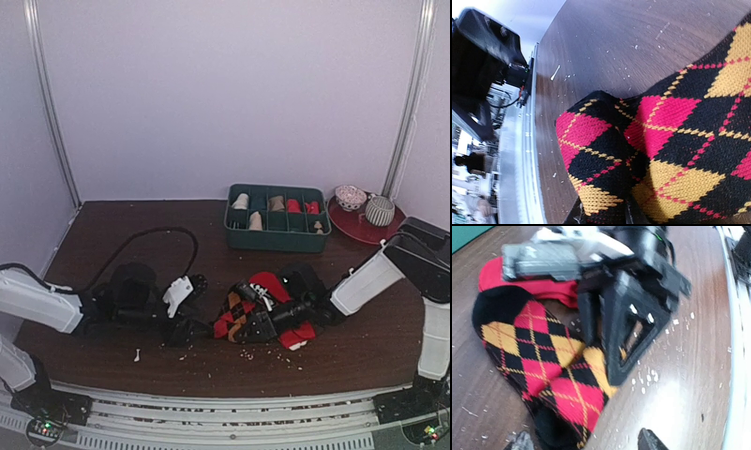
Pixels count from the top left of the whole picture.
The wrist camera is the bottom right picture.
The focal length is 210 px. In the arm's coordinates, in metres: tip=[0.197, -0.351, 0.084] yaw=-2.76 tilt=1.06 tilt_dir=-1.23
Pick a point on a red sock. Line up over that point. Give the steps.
Red sock: at (540, 287)
Where the gripper would land: (580, 449)
Gap right in the picture ≈ -0.048 m
Gap up in the picture ≈ 0.164 m
Picture right, in the arm's axes = (cos(yaw), sin(yaw)) = (cos(-2.76), sin(-2.76)) = (-0.928, -0.372)
Picture up, in the arm's axes = (-sin(yaw), cos(yaw)) = (0.372, -0.928)
Move = gap right * picture right + gap up * picture up = -0.048 * (-0.928, -0.372) + 0.164 * (0.372, -0.928) = (0.106, -0.134) m
New position = tip + move = (0.197, -0.351) + (0.106, -0.134) = (0.303, -0.485) m
Distance to move = sqrt(0.106^2 + (-0.134)^2) = 0.171 m
Lined up before the move (within 0.02 m)? 0.171 >= 0.02, so no
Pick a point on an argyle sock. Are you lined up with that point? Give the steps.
Argyle sock: at (540, 352)
Where the gripper would land: (580, 449)
Gap right in the picture ≈ -0.038 m
Gap up in the picture ≈ 0.083 m
Picture right, in the arm's axes = (cos(yaw), sin(yaw)) = (cos(-2.76), sin(-2.76)) = (-0.928, -0.372)
Picture up, in the arm's axes = (-sin(yaw), cos(yaw)) = (0.372, -0.928)
Move = gap right * picture right + gap up * picture up = -0.038 * (-0.928, -0.372) + 0.083 * (0.372, -0.928) = (0.066, -0.063) m
New position = tip + move = (0.197, -0.351) + (0.066, -0.063) = (0.263, -0.414) m
Distance to move = sqrt(0.066^2 + (-0.063)^2) = 0.091 m
Lined up (within 0.02 m)? 0.091 >= 0.02, so no
